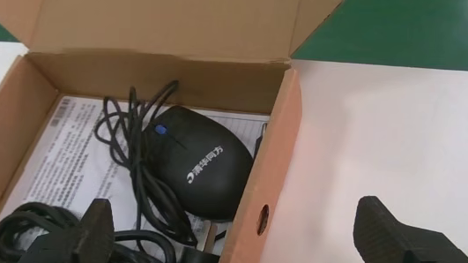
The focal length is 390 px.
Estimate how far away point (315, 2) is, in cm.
21.8
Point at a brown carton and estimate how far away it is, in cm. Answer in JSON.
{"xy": [123, 29], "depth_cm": 27.6}
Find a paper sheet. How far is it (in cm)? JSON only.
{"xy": [71, 175], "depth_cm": 30.5}
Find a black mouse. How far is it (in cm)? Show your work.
Pixel: (198, 154)
Edges: (172, 189), (230, 132)
Size in pixels = √((230 - 172)² + (189 - 132)²) = 81 px
Physical size ≈ 5.0 cm
Depth = focal length · physical size / size in pixels = 390 · 5.0 / 81 = 24.1 cm
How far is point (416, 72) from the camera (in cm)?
24.5
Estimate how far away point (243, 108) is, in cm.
27.5
